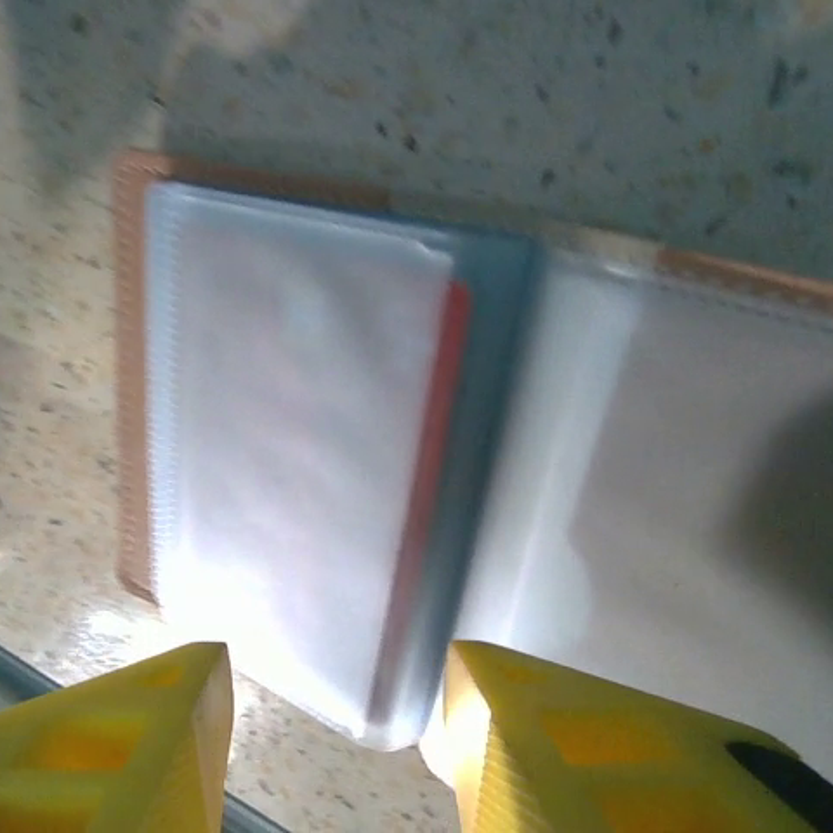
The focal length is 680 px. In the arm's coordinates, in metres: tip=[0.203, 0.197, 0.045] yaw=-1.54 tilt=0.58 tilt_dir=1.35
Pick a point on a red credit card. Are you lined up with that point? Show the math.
Red credit card: at (434, 469)
Where the gripper would land: (423, 582)
Gap right in the picture ≈ 0.002 m
Gap up in the picture ≈ 0.022 m
Picture right, in the arm's axes = (cos(yaw), sin(yaw)) = (cos(-1.54), sin(-1.54)) = (0.031, -1.000)
Picture up, in the arm's axes = (-sin(yaw), cos(yaw)) = (1.000, 0.031)
Move = gap right · picture right + gap up · picture up = 0.002 · (0.031, -1.000) + 0.022 · (1.000, 0.031) = (0.022, -0.001) m
Target = tip + move = (0.203, 0.197) + (0.022, -0.001) = (0.225, 0.196) m
Length of the move = √(0.022² + (-0.001)²) = 0.022 m
Lined up (within 0.02 m)? 0.022 ≥ 0.02, so no
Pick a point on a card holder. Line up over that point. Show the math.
Card holder: at (273, 417)
Where the gripper would land: (423, 582)
Gap right in the picture ≈ -0.027 m
Gap up in the picture ≈ 0.026 m
Picture right, in the arm's axes = (cos(yaw), sin(yaw)) = (cos(-1.54), sin(-1.54)) = (0.031, -1.000)
Picture up, in the arm's axes = (-sin(yaw), cos(yaw)) = (1.000, 0.031)
Move = gap right · picture right + gap up · picture up = -0.027 · (0.031, -1.000) + 0.026 · (1.000, 0.031) = (0.025, 0.028) m
Target = tip + move = (0.203, 0.197) + (0.025, 0.028) = (0.228, 0.225) m
Length of the move = √(0.025² + 0.028²) = 0.038 m
Lined up already (within 0.02 m)? 0.038 ≥ 0.02, so no
